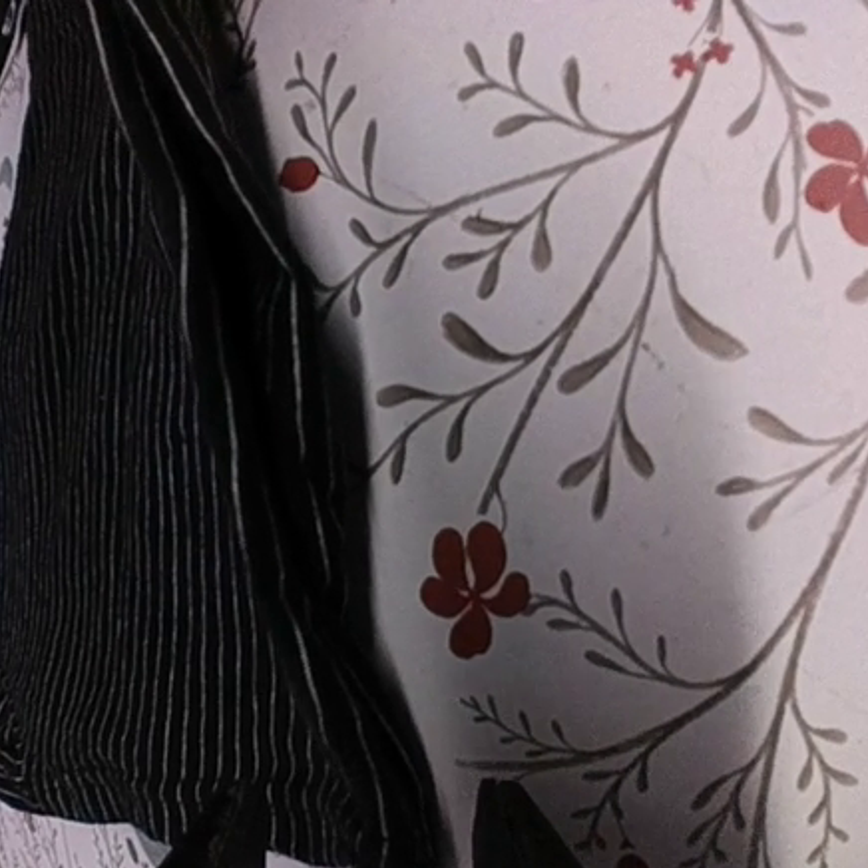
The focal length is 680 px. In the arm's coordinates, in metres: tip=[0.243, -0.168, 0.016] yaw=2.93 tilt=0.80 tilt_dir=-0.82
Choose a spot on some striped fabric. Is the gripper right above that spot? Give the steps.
Striped fabric: at (178, 661)
Going straight down, the gripper lands at: (412, 787)
Gap right in the picture ≈ -0.062 m
Gap up in the picture ≈ 0.008 m
Picture right, in the arm's axes = (cos(yaw), sin(yaw)) = (cos(2.93), sin(2.93)) = (-0.978, 0.210)
Picture up, in the arm's axes = (-sin(yaw), cos(yaw)) = (-0.210, -0.978)
Move = gap right × picture right + gap up × picture up = -0.062 × (-0.978, 0.210) + 0.008 × (-0.210, -0.978) = (0.059, -0.021) m
Goal = tip + move = (0.243, -0.168) + (0.059, -0.021) = (0.302, -0.189) m
Distance to move = √(0.059² + (-0.021)²) = 0.063 m
Lined up (within 0.02 m)? 0.063 ≥ 0.02, so no
